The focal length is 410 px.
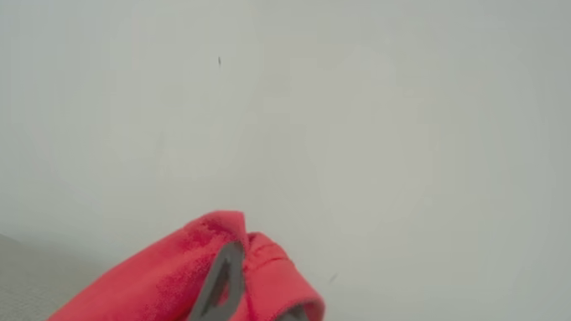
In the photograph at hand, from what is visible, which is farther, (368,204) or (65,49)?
(65,49)

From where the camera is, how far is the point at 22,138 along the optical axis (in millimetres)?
617

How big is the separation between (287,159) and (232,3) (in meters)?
0.175

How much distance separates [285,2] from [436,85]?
0.566ft

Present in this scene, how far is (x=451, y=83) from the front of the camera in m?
0.410

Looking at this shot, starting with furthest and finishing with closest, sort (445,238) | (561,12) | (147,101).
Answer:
(147,101) > (445,238) > (561,12)

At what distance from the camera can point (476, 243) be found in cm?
42.0

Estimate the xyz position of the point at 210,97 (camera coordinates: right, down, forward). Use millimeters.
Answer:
(-88, -72, 500)

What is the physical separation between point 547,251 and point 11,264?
52.7 centimetres

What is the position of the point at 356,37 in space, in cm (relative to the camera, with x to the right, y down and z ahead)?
(6.9, -11.7, 43.4)

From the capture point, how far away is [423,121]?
1.389 ft

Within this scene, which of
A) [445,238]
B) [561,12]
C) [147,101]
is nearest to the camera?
[561,12]

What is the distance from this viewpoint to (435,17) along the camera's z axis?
407 mm

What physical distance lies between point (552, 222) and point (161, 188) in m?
0.446

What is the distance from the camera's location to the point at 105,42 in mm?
541

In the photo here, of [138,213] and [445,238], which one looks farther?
[138,213]

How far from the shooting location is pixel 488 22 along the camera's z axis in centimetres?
39.3

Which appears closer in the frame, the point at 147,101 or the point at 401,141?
the point at 401,141

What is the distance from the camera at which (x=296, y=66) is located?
1.507 ft

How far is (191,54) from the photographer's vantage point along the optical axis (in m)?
0.500

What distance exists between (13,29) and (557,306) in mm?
753

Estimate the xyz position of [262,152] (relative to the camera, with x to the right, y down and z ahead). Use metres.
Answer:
(-0.027, -0.008, 0.487)

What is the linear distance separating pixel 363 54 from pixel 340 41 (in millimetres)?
27
